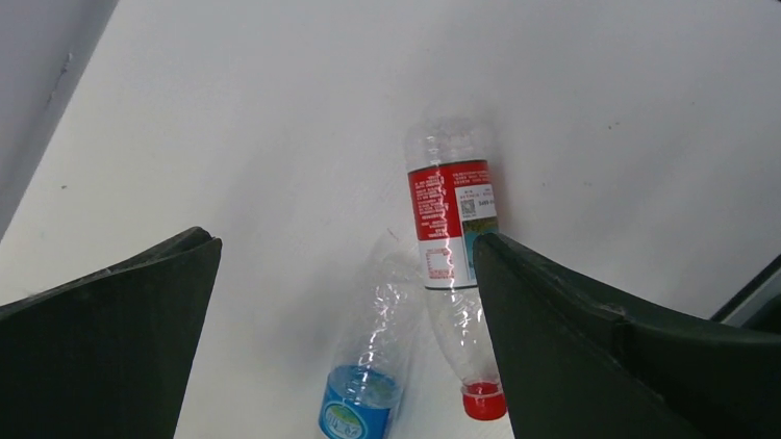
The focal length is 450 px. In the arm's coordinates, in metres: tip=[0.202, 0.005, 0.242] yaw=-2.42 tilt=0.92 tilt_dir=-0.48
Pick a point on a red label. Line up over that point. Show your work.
Red label: at (436, 181)
Where the gripper would land: (460, 205)
Offset right in the picture ≈ -0.017 m
Offset up in the picture ≈ 0.017 m
Picture right, in the arm's axes = (cos(yaw), sin(yaw)) = (cos(-2.42), sin(-2.42)) = (-0.751, -0.661)
Picture up, in the arm's axes = (-sin(yaw), cos(yaw)) = (0.661, -0.751)
Move = offset right × picture right + offset up × picture up = -0.017 × (-0.751, -0.661) + 0.017 × (0.661, -0.751) = (0.024, -0.002) m
Target = tip + move = (0.202, 0.005) + (0.024, -0.002) = (0.226, 0.003) m
Distance to move = √(0.024² + (-0.002)²) = 0.024 m
Lined up to begin with (within 0.02 m)? 0.024 ≥ 0.02, so no
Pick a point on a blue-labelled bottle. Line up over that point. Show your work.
Blue-labelled bottle: at (372, 360)
Where the gripper would land: (460, 205)
Offset right in the picture ≈ -0.090 m
Offset up in the picture ≈ -0.149 m
Picture right, in the arm's axes = (cos(yaw), sin(yaw)) = (cos(-2.42), sin(-2.42)) = (-0.751, -0.661)
Picture up, in the arm's axes = (-sin(yaw), cos(yaw)) = (0.661, -0.751)
Move = offset right × picture right + offset up × picture up = -0.090 × (-0.751, -0.661) + (-0.149) × (0.661, -0.751) = (-0.031, 0.171) m
Target = tip + move = (0.202, 0.005) + (-0.031, 0.171) = (0.171, 0.176) m
Distance to move = √((-0.031)² + 0.171²) = 0.174 m
Lined up to begin with (within 0.02 m)? 0.174 ≥ 0.02, so no
